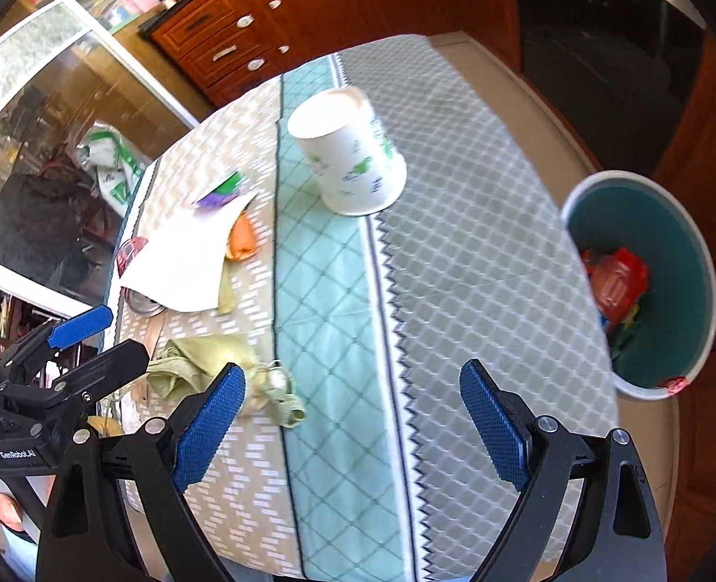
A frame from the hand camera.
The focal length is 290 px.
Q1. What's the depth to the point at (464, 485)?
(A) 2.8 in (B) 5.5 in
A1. (B) 5.5 in

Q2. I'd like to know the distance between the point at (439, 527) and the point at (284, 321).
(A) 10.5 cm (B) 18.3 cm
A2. (B) 18.3 cm

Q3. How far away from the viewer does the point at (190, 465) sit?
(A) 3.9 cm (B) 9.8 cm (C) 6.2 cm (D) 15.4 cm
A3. (C) 6.2 cm

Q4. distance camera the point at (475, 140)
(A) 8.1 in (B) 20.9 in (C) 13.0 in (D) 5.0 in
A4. (A) 8.1 in

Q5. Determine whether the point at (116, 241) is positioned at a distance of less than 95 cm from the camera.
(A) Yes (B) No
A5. (A) Yes

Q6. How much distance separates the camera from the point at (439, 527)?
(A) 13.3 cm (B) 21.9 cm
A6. (A) 13.3 cm

